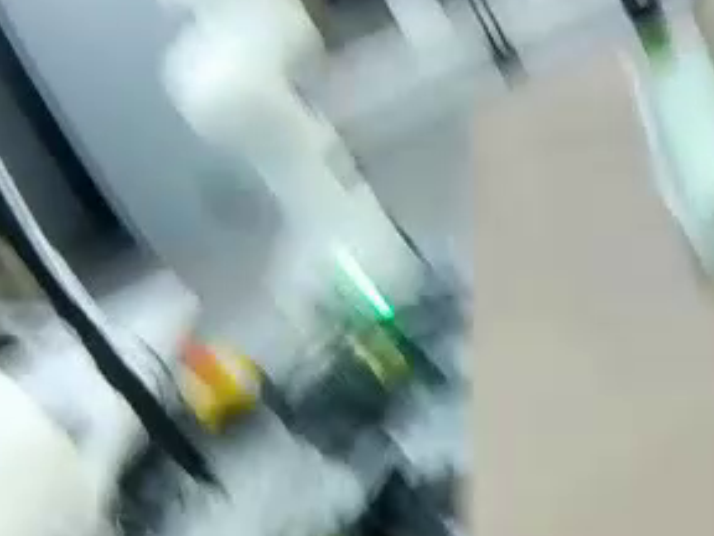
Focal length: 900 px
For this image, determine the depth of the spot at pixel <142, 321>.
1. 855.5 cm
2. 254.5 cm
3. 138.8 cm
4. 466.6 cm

3

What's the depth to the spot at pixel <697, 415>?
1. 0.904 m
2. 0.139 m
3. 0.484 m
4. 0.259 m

3

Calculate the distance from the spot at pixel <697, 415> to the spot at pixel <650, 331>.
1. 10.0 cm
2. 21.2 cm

1

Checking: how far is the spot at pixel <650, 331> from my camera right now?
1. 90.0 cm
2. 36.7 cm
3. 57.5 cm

3

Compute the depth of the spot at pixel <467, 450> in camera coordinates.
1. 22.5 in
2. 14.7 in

1

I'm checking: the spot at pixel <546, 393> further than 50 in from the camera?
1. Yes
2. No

2

